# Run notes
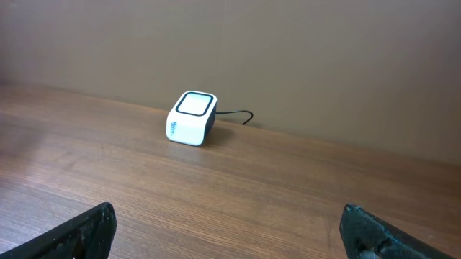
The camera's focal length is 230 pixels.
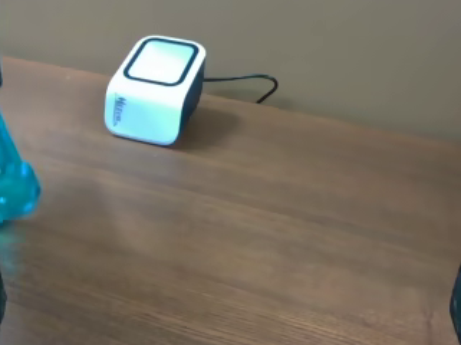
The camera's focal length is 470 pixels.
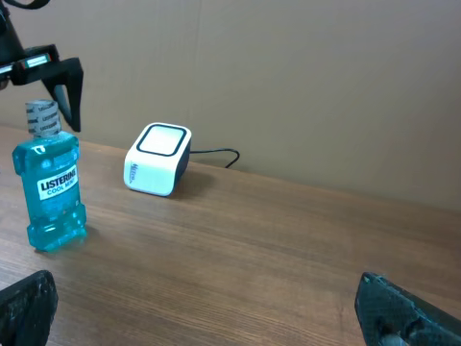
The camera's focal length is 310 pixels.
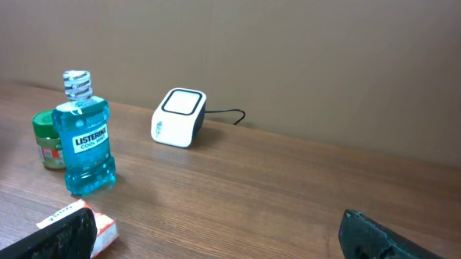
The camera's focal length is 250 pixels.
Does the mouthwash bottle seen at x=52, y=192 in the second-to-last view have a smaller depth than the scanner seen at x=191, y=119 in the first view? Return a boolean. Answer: true
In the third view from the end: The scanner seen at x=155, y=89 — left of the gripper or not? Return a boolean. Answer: true
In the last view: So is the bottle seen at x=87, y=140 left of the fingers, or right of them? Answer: left
